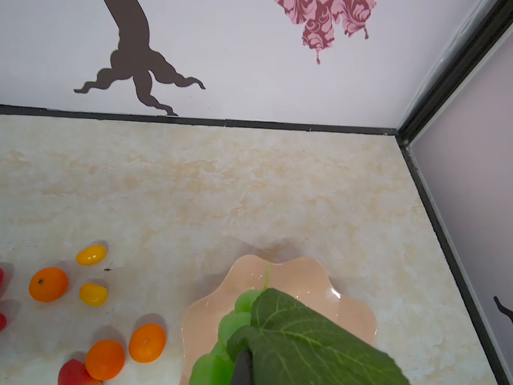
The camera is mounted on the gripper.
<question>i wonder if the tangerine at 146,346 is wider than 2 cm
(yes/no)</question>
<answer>Yes.</answer>
